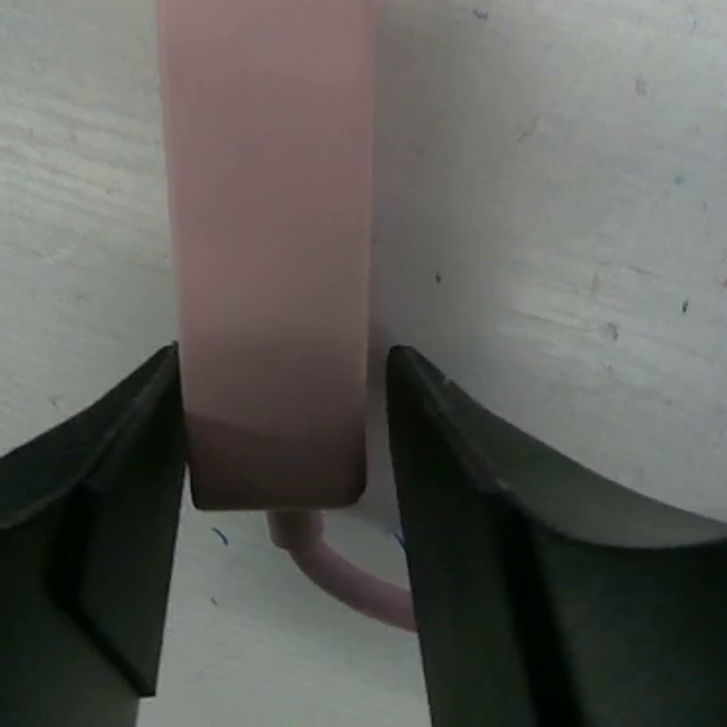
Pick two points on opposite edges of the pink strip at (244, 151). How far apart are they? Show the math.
Actual span ≈ 2.9 cm
Opposite edges: (168, 151), (370, 151)
Span in pixels = 370 - 168 = 202 px
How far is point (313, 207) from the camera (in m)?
0.112
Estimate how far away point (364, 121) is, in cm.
10.9
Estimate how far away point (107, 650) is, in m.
0.086
